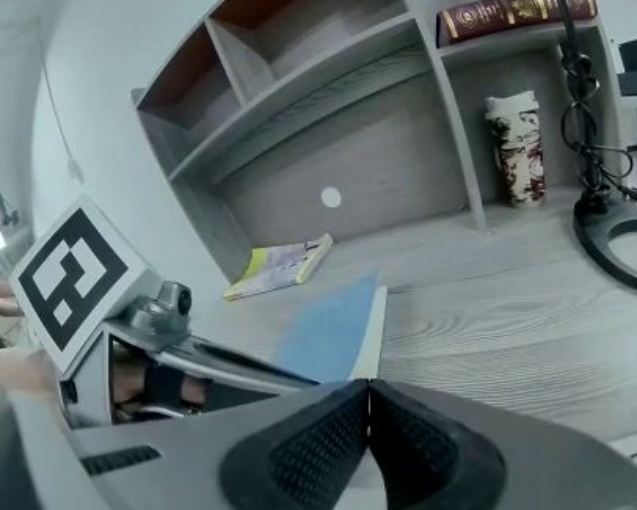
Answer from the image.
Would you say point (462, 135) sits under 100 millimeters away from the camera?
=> No
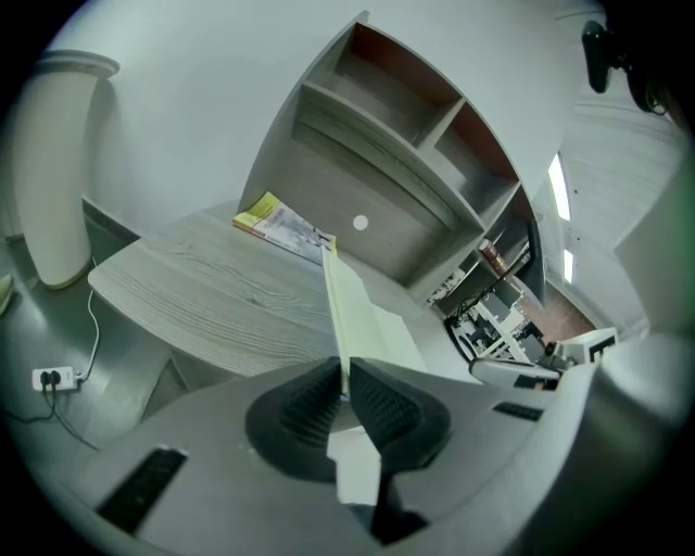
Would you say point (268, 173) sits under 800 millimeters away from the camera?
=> Yes
